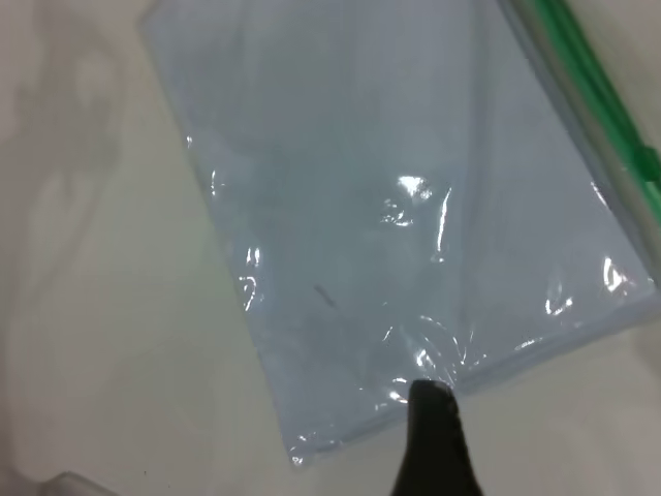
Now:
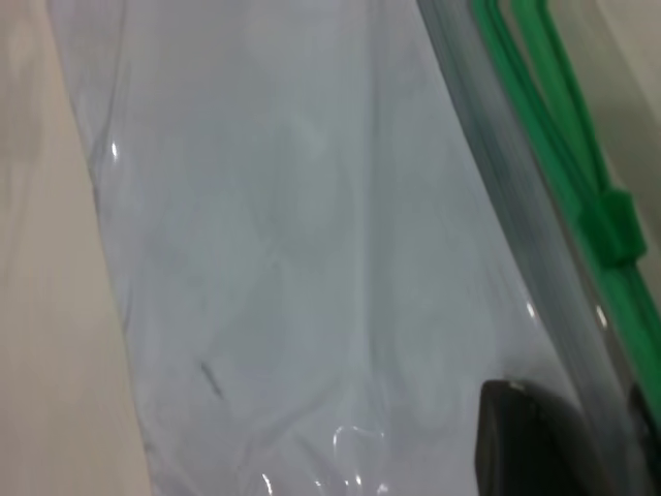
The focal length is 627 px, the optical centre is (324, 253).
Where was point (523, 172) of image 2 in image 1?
[569, 145]
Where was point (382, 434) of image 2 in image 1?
[469, 312]
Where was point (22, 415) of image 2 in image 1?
[85, 370]
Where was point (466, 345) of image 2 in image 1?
[532, 247]
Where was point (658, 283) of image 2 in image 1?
[646, 199]
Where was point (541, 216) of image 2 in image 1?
[580, 169]
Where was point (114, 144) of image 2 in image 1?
[214, 136]
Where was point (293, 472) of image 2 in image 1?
[395, 352]
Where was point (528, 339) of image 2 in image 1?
[572, 238]
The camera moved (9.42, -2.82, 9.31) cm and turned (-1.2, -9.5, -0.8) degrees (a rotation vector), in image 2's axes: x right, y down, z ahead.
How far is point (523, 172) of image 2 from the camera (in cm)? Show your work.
In image 1: (569, 145)
Lens distortion: small
With the camera's turn undone = (569, 145) rotated by (1.2, 9.5, 0.8) degrees = (702, 126)
Parallax in x = 702 - 523 = 179 px
Pixels from centre = 702 - 324 = 378 px
Depth = (focal length × move right - pixels from centre × move ahead) / parallax = (627 × 9.42 - 378 × 9.31) / 179 = (5906.34 - 3519.18) / 179 = 2387.16 / 179 = 13.3 cm
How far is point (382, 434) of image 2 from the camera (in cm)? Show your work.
In image 1: (469, 312)
Lens distortion: small
With the camera's turn undone = (469, 312) rotated by (1.2, 9.5, 0.8) degrees = (583, 304)
Parallax in x = 583 - 382 = 201 px
Pixels from centre = 583 - 324 = 259 px
Depth = (focal length × move right - pixels from centre × move ahead) / parallax = (627 × 9.42 - 259 × 9.31) / 201 = (5906.34 - 2411.29) / 201 = 3495.05 / 201 = 17.4 cm
